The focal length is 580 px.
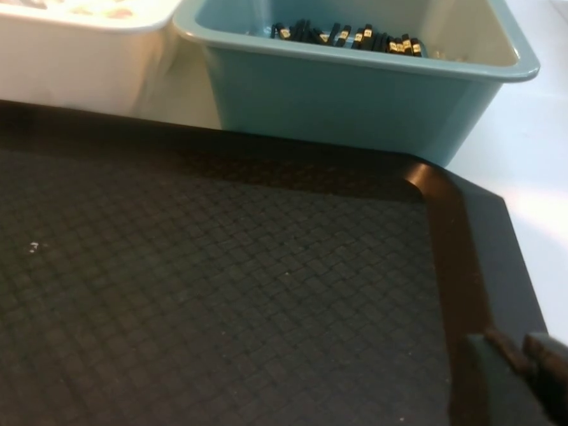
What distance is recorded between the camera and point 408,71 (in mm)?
342

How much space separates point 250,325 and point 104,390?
0.244 feet

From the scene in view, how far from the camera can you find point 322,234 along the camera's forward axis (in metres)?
0.350

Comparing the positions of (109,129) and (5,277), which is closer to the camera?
(5,277)

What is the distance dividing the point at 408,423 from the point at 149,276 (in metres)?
0.152

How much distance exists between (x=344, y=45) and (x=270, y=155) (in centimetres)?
21.3

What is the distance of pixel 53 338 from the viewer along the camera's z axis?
27.6 centimetres

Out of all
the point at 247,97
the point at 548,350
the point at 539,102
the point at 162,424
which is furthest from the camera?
the point at 539,102

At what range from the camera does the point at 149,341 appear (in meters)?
0.278

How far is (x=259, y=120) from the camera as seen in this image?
408mm

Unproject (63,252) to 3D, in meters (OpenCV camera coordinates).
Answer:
(-0.122, 0.022, 0.323)

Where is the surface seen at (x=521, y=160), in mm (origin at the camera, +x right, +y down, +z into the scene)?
(181, -40, 440)

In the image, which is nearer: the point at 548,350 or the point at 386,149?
the point at 548,350

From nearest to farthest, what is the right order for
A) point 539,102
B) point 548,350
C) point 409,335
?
point 548,350 → point 409,335 → point 539,102

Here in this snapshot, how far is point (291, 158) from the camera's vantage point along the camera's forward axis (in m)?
0.405

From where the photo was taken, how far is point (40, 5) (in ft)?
1.519

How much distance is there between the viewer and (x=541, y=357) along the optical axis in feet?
0.321

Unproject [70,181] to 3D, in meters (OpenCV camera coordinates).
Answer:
(-0.137, -0.020, 0.375)

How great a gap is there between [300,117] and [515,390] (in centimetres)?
32.1

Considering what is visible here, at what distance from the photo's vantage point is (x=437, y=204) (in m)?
0.370

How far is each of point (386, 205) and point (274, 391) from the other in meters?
0.161

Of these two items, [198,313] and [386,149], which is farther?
[386,149]

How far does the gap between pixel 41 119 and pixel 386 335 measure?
286mm
